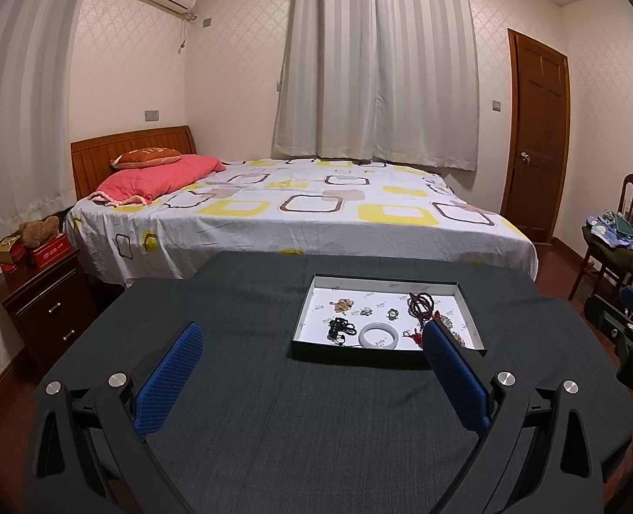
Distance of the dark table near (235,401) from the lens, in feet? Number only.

1.1

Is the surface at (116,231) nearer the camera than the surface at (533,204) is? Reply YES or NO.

YES

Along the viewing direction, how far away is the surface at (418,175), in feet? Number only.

5.4

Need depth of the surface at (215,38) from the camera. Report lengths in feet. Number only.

5.4

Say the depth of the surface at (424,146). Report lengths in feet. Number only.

6.0

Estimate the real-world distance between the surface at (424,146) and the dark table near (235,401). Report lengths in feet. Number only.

6.7

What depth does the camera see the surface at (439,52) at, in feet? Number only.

4.8

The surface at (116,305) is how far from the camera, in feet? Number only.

1.6

